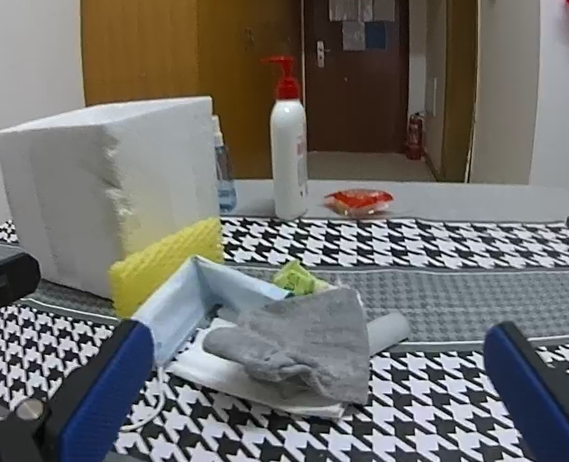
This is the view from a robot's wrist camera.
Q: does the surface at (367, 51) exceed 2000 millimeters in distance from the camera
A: Yes
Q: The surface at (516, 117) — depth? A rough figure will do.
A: Somewhere near 1370 millimeters.
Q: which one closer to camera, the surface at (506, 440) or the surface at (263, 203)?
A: The closer one is the surface at (506, 440).
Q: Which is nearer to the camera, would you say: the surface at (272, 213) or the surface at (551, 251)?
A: That's the surface at (551, 251).
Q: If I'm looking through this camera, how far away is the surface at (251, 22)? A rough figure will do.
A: Maybe 2046 millimeters.
